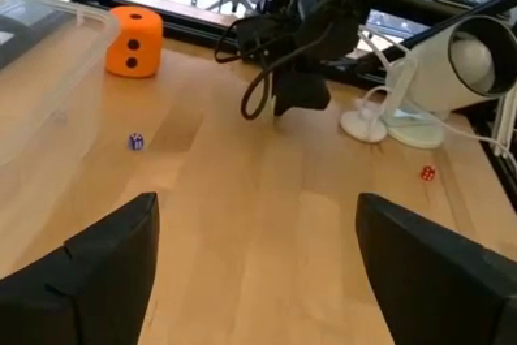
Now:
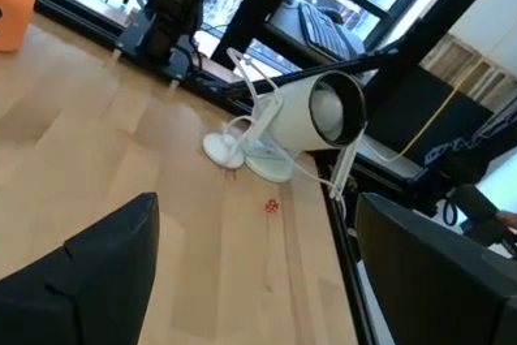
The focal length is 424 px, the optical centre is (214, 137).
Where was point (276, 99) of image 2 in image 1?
[410, 62]
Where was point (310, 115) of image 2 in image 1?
[453, 69]
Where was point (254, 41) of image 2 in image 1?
[373, 11]
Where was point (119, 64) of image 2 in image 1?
[244, 65]
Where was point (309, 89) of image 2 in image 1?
[446, 42]
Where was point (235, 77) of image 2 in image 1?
[360, 52]
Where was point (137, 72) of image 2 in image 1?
[262, 68]
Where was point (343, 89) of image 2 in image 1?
[486, 33]
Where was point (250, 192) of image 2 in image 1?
[401, 162]
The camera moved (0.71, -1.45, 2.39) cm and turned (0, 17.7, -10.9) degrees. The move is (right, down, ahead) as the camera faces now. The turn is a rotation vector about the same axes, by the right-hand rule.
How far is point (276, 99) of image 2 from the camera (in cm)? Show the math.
Same point in image 1: (410, 62)
Lens distortion: small
Without the rotation = (410, 62) rotated by (0, -17.7, 10.9) degrees = (277, 92)
Disparity in y = 92 − 99 = -7 px, too small to triangulate
Depth by eye ≈ 69.1 cm
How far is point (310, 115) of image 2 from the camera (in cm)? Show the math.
Same point in image 1: (453, 69)
Lens distortion: small
Without the rotation = (453, 69) rotated by (0, -17.7, 10.9) degrees = (310, 106)
Disparity in y = 106 − 115 = -9 px, too small to triangulate
Depth by eye ≈ 65.1 cm
